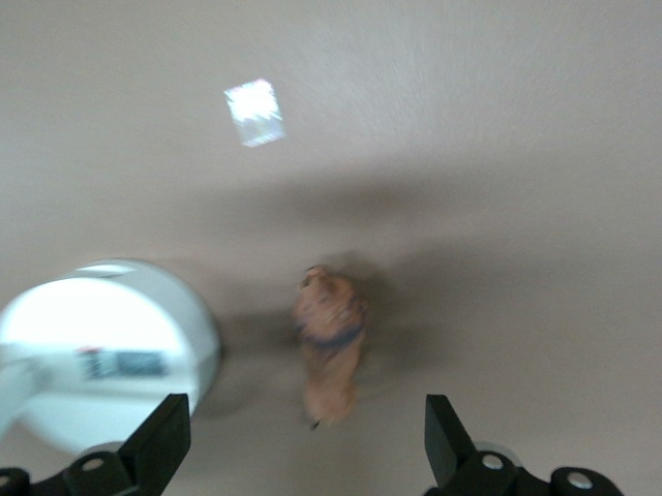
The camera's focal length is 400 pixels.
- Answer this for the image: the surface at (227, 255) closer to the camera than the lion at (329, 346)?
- no
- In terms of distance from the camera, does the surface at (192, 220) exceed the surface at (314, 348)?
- yes
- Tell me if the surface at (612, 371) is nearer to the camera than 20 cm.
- no
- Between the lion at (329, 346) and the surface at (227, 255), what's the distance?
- Just about 9.9 cm.
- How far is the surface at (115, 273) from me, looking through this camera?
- I'd estimate 22.8 cm.
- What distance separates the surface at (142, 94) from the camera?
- Looks like 21.9 cm.
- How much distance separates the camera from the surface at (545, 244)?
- About 22.9 cm from the camera.
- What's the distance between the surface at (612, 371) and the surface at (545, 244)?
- That's roughly 9.7 cm.
